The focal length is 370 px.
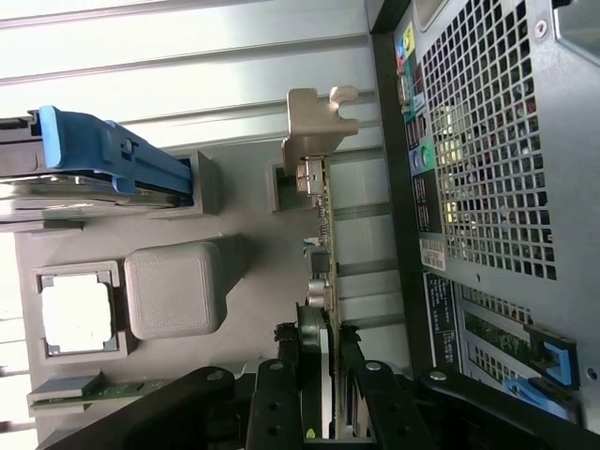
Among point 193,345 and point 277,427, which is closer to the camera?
point 277,427

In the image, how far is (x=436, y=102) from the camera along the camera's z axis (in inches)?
7.60

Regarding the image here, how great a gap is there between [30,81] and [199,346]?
220 mm

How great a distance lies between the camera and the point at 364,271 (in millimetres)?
263

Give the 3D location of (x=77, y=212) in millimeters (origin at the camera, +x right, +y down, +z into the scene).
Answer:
(-115, -9, 190)

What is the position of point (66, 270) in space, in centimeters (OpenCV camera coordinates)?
(-15.5, 2.7, 24.3)

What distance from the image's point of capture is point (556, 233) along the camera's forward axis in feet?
0.39

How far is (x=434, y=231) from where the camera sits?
0.22 m

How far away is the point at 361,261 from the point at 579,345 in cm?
15.6

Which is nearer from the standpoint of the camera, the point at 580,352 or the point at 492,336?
the point at 580,352

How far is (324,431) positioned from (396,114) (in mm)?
192

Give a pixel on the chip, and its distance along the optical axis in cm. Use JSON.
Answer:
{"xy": [80, 315], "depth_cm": 23.8}

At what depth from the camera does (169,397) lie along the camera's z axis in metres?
0.09

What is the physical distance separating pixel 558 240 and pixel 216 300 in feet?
0.37

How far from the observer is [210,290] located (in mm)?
118

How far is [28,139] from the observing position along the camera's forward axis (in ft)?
0.34

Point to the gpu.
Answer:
(325, 219)

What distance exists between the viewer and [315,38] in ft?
0.84

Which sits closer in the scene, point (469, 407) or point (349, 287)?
point (469, 407)
